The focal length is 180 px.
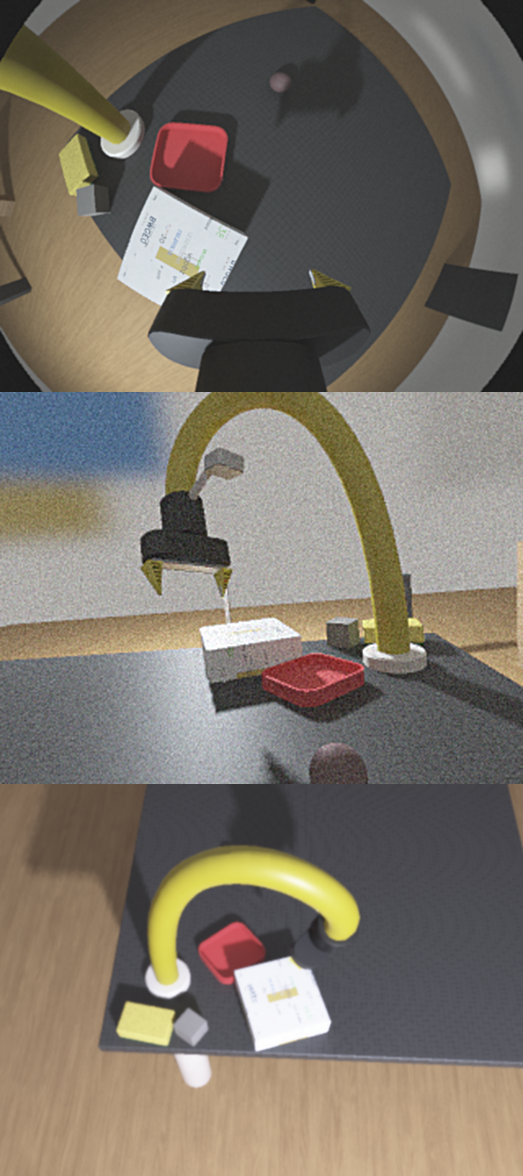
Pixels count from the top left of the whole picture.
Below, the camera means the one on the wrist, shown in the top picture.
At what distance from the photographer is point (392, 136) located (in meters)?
0.393

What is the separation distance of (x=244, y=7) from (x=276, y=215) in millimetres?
1972

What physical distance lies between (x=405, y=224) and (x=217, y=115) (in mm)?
522

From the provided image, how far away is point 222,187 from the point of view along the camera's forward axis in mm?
290

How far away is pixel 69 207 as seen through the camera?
693mm

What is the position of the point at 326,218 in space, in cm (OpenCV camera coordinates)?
(12.2, 4.3, 32.7)

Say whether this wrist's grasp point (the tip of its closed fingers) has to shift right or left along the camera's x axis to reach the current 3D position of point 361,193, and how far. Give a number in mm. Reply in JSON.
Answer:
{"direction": "right", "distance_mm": 219}

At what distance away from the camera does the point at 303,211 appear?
0.317 metres

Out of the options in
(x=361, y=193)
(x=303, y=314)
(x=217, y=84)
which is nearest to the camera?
(x=303, y=314)

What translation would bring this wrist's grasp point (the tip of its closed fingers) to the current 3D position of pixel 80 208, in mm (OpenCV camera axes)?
(-290, -54, 27)

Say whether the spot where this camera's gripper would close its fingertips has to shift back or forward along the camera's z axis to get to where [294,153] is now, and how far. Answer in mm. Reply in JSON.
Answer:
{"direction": "forward", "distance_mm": 158}

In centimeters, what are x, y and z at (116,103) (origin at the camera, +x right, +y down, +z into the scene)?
(-29.1, -18.6, 25.2)

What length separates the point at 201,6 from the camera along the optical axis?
38.10 inches

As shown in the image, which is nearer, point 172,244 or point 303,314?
point 303,314

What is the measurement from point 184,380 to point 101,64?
2.468m

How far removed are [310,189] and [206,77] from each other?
29.9cm

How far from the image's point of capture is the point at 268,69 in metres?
0.326

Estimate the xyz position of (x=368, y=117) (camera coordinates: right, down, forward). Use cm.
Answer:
(26.9, -19.7, 37.6)

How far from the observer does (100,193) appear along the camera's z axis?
0.218 m

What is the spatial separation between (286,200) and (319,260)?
132 mm

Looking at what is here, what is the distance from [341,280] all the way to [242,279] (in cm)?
20.7

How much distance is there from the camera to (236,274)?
28.4 cm

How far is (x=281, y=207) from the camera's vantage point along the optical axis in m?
0.309

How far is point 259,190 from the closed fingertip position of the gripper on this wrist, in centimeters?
16.3

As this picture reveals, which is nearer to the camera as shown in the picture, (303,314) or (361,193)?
(303,314)

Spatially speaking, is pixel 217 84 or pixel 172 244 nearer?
pixel 172 244

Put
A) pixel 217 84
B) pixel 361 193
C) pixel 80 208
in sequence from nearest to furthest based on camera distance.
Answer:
pixel 80 208 → pixel 217 84 → pixel 361 193
